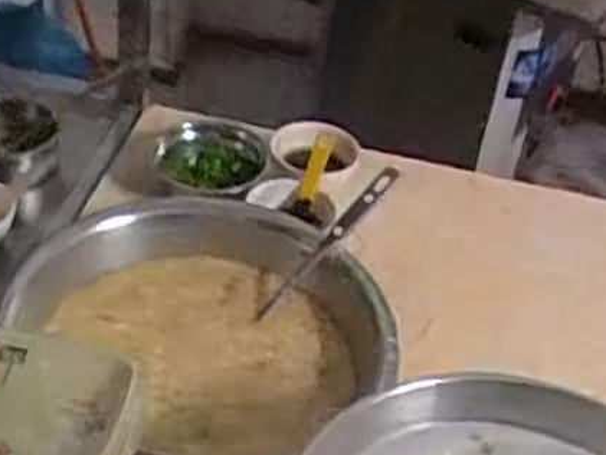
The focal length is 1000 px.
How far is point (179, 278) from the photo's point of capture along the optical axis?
1034mm

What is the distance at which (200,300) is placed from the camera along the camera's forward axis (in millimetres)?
1017

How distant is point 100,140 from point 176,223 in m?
0.325

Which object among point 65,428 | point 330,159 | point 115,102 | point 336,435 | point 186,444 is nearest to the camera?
point 65,428

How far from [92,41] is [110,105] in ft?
1.980

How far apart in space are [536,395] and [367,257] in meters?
0.509

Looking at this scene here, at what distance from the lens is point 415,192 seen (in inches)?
49.39

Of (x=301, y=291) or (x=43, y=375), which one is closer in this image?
(x=43, y=375)

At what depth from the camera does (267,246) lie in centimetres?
107.8

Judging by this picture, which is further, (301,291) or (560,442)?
(301,291)

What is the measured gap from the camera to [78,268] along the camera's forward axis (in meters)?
1.049

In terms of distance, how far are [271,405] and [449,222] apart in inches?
17.17

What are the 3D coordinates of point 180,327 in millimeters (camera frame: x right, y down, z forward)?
(-120, 98, 984)

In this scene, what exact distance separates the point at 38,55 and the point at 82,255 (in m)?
0.469

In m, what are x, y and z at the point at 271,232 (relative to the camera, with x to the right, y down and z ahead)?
(-0.034, 0.005, 1.071)

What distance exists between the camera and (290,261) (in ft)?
3.539

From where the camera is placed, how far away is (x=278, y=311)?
3.291 feet

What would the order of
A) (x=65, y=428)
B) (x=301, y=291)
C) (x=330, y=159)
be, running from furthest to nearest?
(x=330, y=159)
(x=301, y=291)
(x=65, y=428)

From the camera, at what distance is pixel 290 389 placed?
95.6 cm

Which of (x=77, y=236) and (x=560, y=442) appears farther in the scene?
(x=77, y=236)

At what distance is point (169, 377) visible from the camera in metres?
0.939

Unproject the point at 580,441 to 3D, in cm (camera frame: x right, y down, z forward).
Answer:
(21.9, 16.9, 80.3)

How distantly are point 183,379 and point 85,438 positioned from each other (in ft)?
0.920
